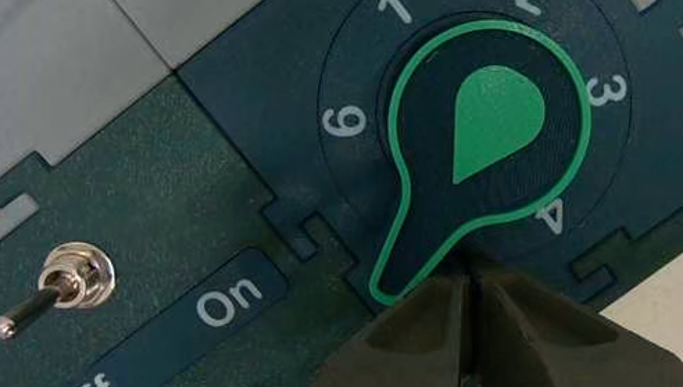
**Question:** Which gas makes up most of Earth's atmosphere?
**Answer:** Nitrogen

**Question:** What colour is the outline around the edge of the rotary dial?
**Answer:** The outline is green.

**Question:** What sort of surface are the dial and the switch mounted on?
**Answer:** They are mounted on a dark panel with printed labels and interlocking pieces.

**Question:** From the camera, how far is the spot at <482, 25>? Tell me briefly.
**Answer:** I'd say 11.3 cm.

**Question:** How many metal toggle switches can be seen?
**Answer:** There is one metal toggle switch.

